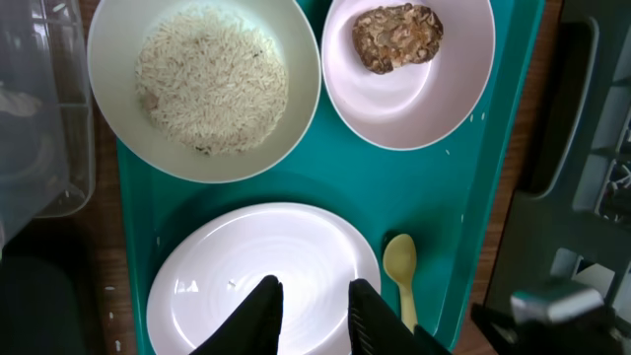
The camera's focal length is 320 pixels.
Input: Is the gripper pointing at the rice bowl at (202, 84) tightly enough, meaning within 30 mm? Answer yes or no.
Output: no
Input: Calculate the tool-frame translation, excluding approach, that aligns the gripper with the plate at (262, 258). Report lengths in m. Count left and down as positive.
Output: [0.043, 0.101]
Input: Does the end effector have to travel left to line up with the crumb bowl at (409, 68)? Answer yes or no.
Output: no
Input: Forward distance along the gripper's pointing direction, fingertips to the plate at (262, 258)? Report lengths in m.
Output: 0.134
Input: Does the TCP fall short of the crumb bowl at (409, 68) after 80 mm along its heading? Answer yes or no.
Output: yes
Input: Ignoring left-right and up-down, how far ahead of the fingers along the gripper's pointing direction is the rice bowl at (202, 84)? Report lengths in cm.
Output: 13.1
